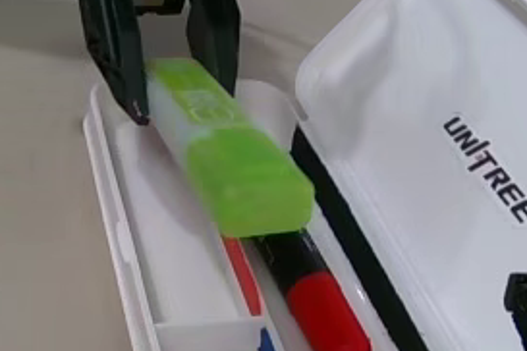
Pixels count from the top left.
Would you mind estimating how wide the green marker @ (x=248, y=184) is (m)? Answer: ~0.026 m
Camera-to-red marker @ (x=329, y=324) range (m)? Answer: ~0.233 m
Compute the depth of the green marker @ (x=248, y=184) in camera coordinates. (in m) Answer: ~0.210 m
